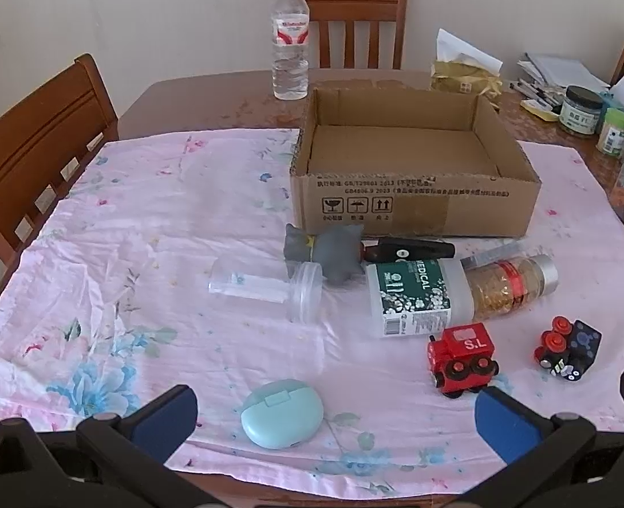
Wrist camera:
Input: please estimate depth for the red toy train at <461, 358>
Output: The red toy train at <461, 358> sits about 0.300 meters away.
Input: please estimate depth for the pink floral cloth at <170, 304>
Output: The pink floral cloth at <170, 304> sits about 0.384 meters away.
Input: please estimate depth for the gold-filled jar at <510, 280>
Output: The gold-filled jar at <510, 280> sits about 0.334 meters away.
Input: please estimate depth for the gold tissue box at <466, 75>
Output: The gold tissue box at <466, 75> sits about 0.675 meters away.
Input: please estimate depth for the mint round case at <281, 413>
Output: The mint round case at <281, 413> sits about 0.283 meters away.
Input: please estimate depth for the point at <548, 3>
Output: The point at <548, 3> sits about 1.182 meters away.
